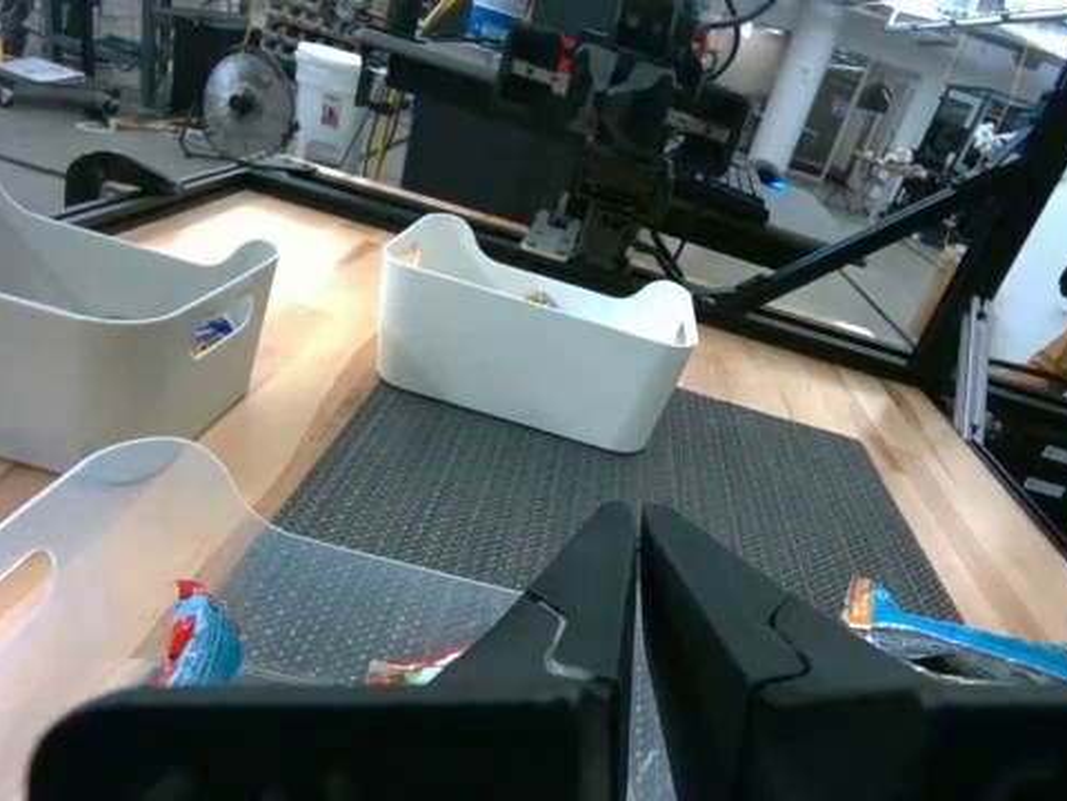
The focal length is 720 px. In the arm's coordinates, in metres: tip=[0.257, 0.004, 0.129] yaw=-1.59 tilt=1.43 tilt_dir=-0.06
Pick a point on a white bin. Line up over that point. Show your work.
White bin: at (27, 321)
Spot straight below the gripper: below the image
Error right in the image ~ -0.208 m
Error up in the image ~ 0.175 m
Image right, in the arm's axes = (cos(yaw), sin(yaw)) = (cos(-1.59), sin(-1.59)) = (-0.019, -1.000)
Image up, in the arm's axes = (-sin(yaw), cos(yaw)) = (1.000, -0.019)
Move = error right * image right + error up * image up = -0.208 * (-0.019, -1.000) + 0.175 * (1.000, -0.019) = (0.179, 0.205) m
New position = tip + move = (0.257, 0.004) + (0.179, 0.205) = (0.436, 0.209) m
Length of the move = sqrt(0.179**2 + 0.205**2) = 0.272 m
Already lined up (within 0.02 m)? 0.272 >= 0.02, so no
